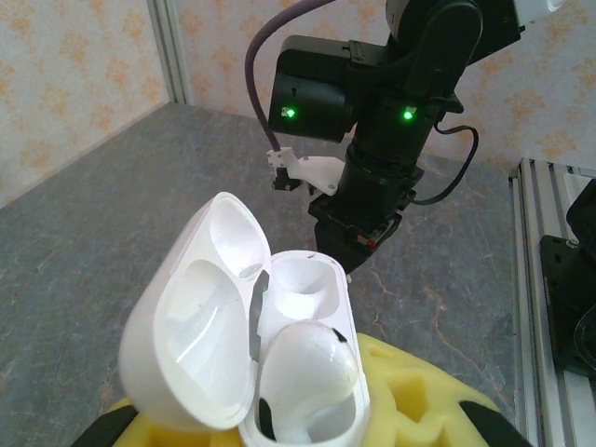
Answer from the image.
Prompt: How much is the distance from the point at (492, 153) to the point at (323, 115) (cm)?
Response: It's about 53.5 cm.

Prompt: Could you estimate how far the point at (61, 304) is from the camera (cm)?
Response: 41.4 cm from the camera.

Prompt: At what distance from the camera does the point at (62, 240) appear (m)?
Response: Approximately 0.490 m.

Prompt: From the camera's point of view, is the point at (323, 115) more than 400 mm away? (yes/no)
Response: No

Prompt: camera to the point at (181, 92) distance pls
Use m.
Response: It's 0.827 m away.

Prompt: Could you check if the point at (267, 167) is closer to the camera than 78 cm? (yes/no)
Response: Yes

